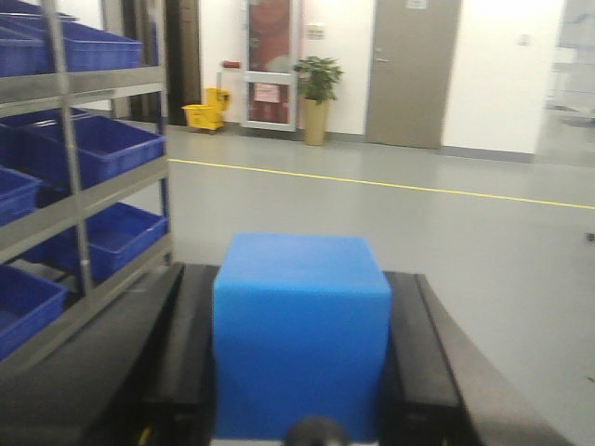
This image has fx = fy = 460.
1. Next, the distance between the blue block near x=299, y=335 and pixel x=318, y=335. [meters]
0.004 meters
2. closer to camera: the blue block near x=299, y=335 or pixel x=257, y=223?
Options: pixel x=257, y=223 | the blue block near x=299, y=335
the blue block near x=299, y=335
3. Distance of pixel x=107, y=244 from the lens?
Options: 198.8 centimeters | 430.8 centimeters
198.8 centimeters
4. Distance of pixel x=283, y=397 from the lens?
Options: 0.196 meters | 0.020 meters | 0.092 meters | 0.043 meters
0.092 meters
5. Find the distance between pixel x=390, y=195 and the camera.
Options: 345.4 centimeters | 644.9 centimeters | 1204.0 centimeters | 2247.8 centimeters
345.4 centimeters
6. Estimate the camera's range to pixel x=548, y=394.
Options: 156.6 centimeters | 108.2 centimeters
156.6 centimeters
